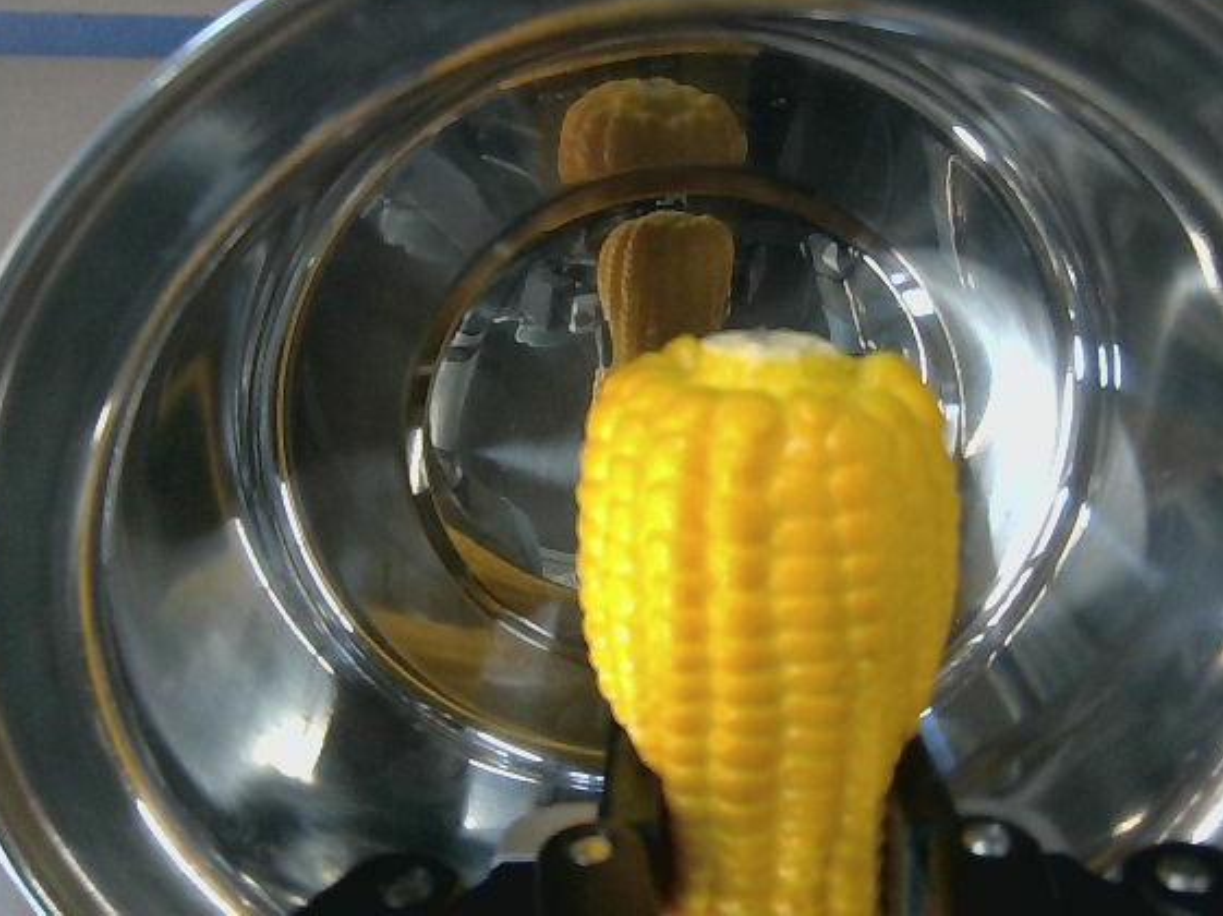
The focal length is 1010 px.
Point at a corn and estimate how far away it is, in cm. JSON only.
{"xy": [770, 496], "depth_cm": 12.2}
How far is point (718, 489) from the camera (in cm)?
12.2
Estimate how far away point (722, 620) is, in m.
0.12
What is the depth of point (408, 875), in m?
0.10
